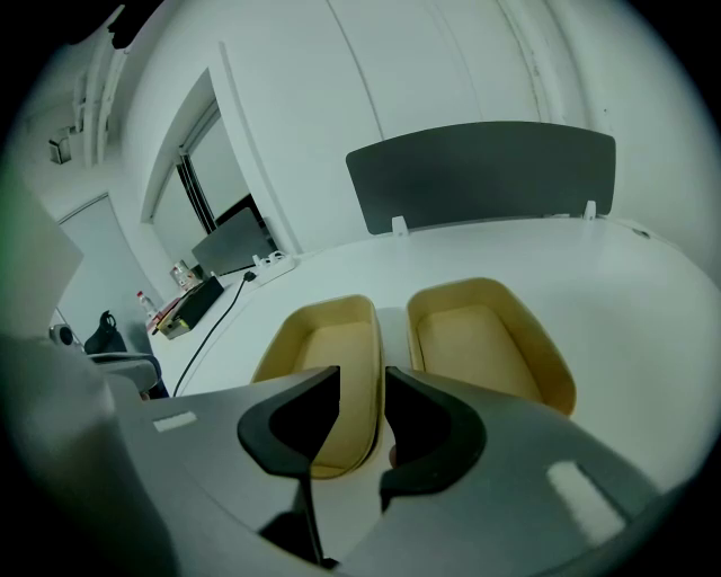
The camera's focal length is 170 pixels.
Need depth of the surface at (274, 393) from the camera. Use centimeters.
6.3 centimeters
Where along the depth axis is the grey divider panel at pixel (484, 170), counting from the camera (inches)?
11.9 inches
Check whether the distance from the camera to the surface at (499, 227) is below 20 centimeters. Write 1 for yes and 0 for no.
0
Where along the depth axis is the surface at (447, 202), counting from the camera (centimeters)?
37.9 centimeters
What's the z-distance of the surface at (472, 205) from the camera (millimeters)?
364 millimeters
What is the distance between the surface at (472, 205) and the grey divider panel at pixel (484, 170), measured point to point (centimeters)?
9.2 centimeters
